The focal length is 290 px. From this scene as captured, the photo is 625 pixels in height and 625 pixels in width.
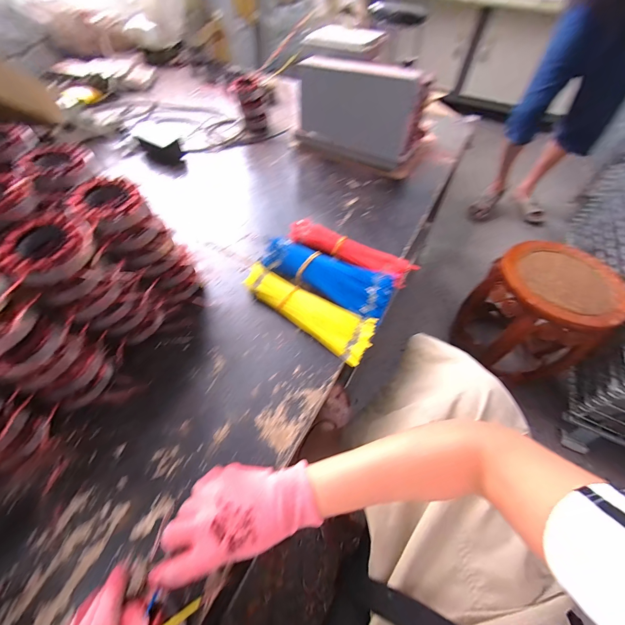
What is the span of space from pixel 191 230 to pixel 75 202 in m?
0.367

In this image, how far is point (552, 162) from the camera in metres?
1.337

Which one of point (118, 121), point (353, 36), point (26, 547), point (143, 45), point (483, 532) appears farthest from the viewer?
point (143, 45)

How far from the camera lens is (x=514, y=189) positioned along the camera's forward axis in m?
1.529

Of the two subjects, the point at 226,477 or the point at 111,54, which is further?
the point at 111,54

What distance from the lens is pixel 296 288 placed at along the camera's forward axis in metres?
0.495

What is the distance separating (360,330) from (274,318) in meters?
0.145

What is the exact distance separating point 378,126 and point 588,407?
35.72 inches

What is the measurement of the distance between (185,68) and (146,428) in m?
1.402

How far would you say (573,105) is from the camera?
3.788 ft

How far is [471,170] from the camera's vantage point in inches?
70.28

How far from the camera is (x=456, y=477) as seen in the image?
11.27 inches

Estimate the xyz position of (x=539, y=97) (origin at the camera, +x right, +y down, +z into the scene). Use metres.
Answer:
(0.878, -0.834, 1.124)

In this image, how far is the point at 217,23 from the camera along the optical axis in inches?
52.60

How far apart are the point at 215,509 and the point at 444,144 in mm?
1032

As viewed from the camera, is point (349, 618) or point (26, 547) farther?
point (349, 618)

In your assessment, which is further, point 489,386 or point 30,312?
point 489,386

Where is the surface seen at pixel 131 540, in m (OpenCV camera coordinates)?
(-0.196, 0.247, 0.315)

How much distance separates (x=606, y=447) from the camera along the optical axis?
85.3 centimetres

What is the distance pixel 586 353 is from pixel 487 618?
2.690ft

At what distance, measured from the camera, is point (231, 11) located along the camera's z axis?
1.469m

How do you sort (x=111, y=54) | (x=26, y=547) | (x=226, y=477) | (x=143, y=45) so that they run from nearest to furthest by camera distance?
(x=226, y=477) → (x=26, y=547) → (x=111, y=54) → (x=143, y=45)

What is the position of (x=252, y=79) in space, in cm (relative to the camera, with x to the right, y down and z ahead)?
(-16.6, -65.0, 81.1)
